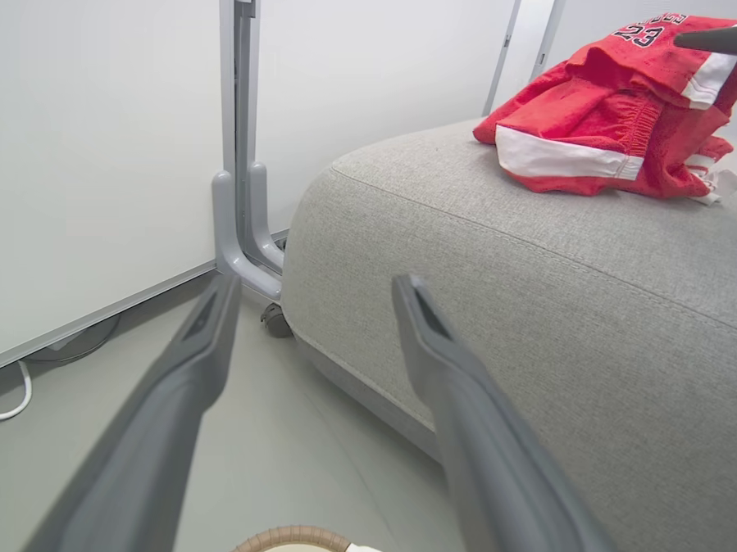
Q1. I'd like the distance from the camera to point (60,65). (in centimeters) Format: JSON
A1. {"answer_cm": 38.7}

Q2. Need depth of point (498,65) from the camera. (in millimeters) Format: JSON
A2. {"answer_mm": 1378}

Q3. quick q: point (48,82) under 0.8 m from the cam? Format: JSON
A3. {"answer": true}

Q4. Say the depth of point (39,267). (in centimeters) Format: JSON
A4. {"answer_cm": 45.9}

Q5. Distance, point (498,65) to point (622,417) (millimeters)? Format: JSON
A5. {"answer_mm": 1374}

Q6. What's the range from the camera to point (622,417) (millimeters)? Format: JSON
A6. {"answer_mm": 311}

